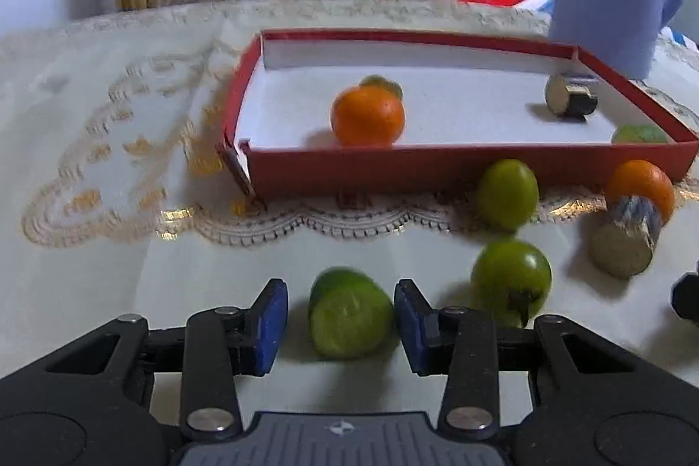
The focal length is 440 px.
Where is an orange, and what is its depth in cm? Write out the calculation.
Pixel: (367, 116)
Edges: (331, 115), (403, 115)
Apparent size = 403 - 331 = 72 px
Physical size ~ 4.2 cm
Depth = focal length * physical size / apparent size = 440 * 4.2 / 72 = 25.7 cm
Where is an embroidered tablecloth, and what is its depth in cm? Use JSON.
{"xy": [51, 122], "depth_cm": 29.2}
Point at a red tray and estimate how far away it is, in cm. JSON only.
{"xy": [463, 169], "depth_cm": 22.0}
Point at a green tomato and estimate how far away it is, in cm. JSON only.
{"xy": [512, 282], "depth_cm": 15.1}
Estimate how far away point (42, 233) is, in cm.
19.2
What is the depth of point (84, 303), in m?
0.16
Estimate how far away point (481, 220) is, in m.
0.22
